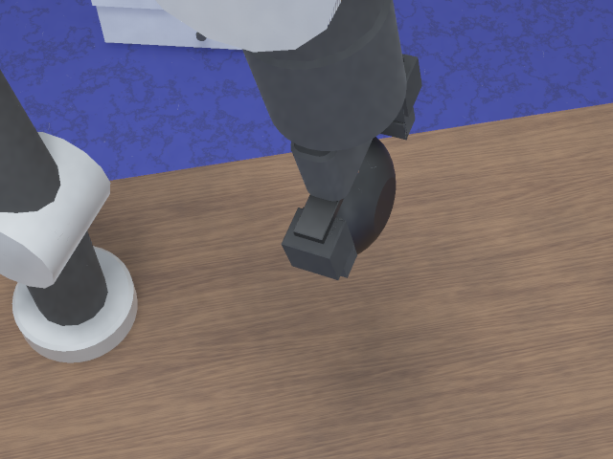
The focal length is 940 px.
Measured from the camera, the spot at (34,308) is 909 mm away.
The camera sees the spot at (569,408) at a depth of 895 mm.
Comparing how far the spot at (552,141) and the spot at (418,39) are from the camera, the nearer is the spot at (552,141).
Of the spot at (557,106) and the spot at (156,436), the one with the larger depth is the spot at (557,106).
